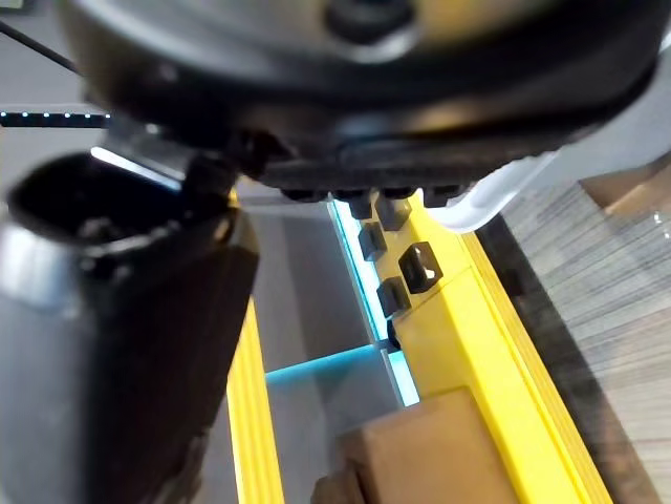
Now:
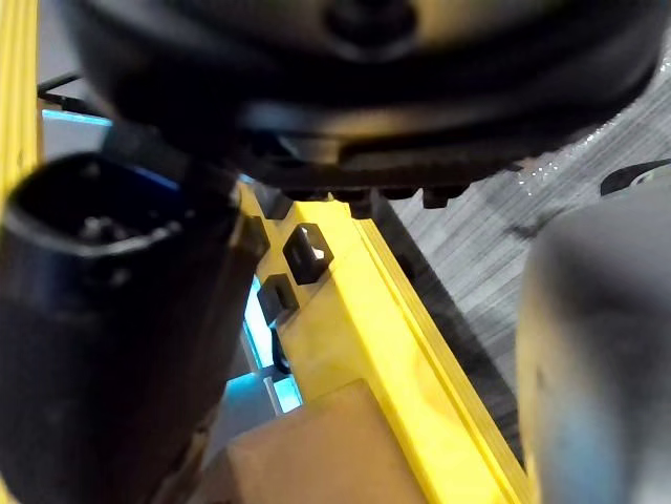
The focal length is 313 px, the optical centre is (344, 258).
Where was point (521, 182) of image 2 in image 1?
[658, 221]
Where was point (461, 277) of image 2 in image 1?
[577, 305]
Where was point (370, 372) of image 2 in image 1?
[473, 381]
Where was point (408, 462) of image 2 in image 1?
[502, 467]
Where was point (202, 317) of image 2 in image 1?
on the gripper
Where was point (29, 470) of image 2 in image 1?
on the gripper
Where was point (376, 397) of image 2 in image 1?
[477, 406]
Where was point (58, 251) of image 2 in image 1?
on the gripper
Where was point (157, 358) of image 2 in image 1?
on the gripper
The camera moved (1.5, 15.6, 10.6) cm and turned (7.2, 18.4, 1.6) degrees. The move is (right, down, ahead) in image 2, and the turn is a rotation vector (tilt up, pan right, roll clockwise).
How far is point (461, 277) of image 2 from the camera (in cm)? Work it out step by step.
Same point in image 1: (577, 305)
Lens distortion: small
Corrected for the turn = (577, 305) rotated by (-7.2, -18.4, -1.6) degrees = (452, 331)
Shift in y = 331 - 277 = 54 px
Pixels from centre = 331 - 258 = 73 px
Depth = (focal length · move down - pixels from centre · move ahead) / shift = (313 · 15.6 - 73 · 10.6) / 54 = (4882.8 - 773.8) / 54 = 4109 / 54 = 76.1 cm
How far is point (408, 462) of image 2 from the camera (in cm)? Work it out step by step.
Same point in image 1: (502, 467)
Lens distortion: small
Corrected for the turn = (502, 467) rotated by (-7.2, -18.4, -1.6) degrees = (404, 499)
Shift in y = 499 - 462 = 37 px
Pixels from centre = 499 - 258 = 241 px
Depth = (focal length · move down - pixels from centre · move ahead) / shift = (313 · 15.6 - 241 · 10.6) / 37 = (4882.8 - 2554.6) / 37 = 2328.2 / 37 = 62.9 cm
